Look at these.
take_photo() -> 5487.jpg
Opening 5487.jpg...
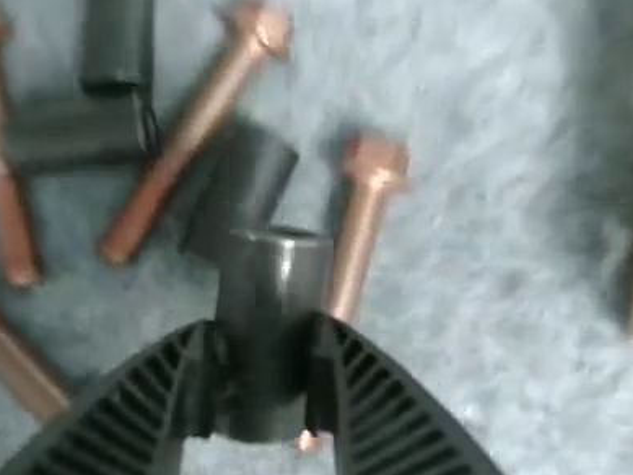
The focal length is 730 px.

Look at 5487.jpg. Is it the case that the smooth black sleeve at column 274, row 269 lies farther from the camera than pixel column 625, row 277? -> no
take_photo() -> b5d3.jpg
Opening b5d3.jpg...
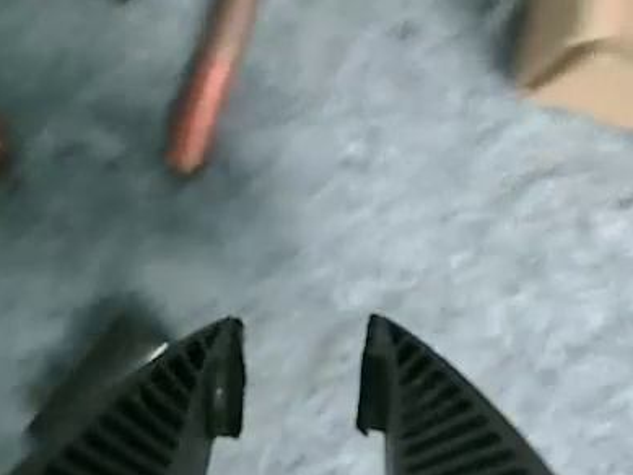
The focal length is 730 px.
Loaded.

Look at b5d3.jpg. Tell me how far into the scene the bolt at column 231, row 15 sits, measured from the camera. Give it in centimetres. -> Its depth is about 16.5 cm.
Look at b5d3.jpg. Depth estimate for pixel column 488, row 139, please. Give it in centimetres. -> It's roughly 17.7 cm from the lens.
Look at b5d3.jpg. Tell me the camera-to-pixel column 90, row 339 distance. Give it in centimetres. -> It's 16.8 cm away.
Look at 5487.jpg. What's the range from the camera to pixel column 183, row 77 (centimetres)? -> 19.0 cm from the camera.
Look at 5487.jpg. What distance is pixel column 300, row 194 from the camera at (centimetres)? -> The depth is 18.4 cm.
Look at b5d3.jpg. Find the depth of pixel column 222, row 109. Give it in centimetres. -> Its depth is about 17.1 cm.
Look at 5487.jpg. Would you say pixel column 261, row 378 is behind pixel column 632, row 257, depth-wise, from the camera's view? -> no
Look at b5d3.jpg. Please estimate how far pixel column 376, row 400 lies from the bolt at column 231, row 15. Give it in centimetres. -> Around 9.7 cm, point to point.
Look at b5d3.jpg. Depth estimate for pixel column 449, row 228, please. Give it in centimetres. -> The depth is 17.5 cm.
